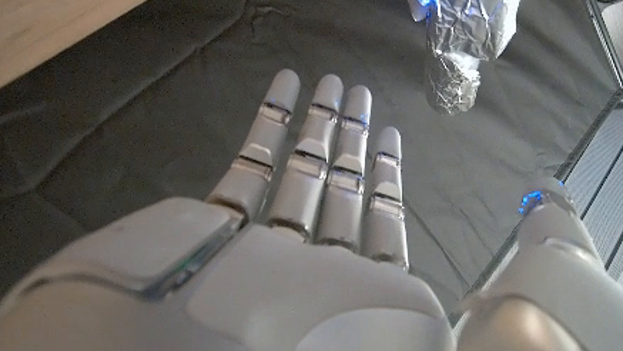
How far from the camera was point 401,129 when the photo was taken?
2.138 feet

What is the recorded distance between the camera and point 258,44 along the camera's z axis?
1.875 ft

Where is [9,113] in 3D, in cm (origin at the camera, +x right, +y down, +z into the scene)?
(-37.8, -7.3, 48.5)

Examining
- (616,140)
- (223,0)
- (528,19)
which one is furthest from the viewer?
(616,140)

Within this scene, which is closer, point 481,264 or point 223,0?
point 223,0

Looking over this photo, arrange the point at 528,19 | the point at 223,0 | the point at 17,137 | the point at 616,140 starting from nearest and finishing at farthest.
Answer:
the point at 17,137
the point at 223,0
the point at 528,19
the point at 616,140

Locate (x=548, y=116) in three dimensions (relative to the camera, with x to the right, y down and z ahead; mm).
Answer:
(646, -150, 763)

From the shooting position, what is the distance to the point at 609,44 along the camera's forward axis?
0.811 metres

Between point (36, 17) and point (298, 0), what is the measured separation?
0.364 m

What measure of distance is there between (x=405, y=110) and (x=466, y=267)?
395 millimetres

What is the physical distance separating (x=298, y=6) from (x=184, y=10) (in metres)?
0.187

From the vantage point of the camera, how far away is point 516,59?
72.8cm

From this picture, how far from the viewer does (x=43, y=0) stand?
368mm

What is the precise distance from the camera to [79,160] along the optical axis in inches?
19.83

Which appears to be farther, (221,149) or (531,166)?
(531,166)

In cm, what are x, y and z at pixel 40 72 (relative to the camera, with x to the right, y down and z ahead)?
(-34.8, -12.6, 49.1)

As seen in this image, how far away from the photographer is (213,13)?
55.5cm

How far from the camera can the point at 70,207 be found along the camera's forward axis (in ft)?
1.655

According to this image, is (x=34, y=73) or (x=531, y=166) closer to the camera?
(x=34, y=73)

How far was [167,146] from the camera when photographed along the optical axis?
20.84 inches

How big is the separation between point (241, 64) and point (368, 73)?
0.239 m

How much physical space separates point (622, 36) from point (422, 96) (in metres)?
1.786

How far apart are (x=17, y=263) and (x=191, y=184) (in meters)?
0.221
